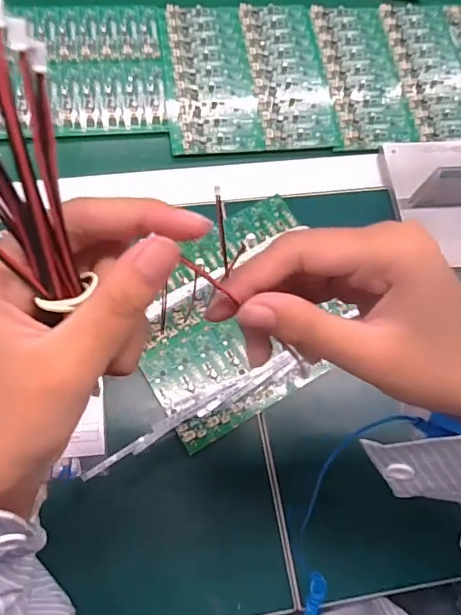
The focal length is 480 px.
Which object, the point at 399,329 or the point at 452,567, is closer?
the point at 399,329

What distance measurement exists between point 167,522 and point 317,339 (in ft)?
0.85

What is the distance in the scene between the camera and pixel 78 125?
18.51 inches

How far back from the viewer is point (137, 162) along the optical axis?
0.47 m

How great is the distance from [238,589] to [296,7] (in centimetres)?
59.0

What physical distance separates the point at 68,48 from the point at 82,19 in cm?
4.6

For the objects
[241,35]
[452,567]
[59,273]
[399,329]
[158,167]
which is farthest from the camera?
[241,35]

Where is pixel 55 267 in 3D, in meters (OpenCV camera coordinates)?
(-0.057, -0.013, 0.152)

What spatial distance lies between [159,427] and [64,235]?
0.662ft

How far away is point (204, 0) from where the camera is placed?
21.45 inches

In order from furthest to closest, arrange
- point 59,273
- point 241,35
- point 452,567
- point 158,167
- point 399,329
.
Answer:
point 241,35, point 158,167, point 452,567, point 399,329, point 59,273

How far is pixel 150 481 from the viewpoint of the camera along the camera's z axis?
0.38m

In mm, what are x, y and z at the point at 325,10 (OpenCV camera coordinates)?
(106, -338, 563)

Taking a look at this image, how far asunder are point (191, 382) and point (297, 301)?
0.772ft

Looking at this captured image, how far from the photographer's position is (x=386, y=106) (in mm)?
530

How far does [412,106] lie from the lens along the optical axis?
53.4 cm

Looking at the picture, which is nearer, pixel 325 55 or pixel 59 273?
pixel 59 273

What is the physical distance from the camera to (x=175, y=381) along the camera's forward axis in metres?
0.40

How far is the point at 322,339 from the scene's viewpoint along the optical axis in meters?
0.18

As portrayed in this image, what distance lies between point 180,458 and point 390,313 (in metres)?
0.26

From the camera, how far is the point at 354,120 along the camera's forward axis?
1.699ft

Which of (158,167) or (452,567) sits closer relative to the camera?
(452,567)

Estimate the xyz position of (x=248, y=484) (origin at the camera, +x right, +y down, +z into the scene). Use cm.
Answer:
(1.3, 14.3, 39.2)
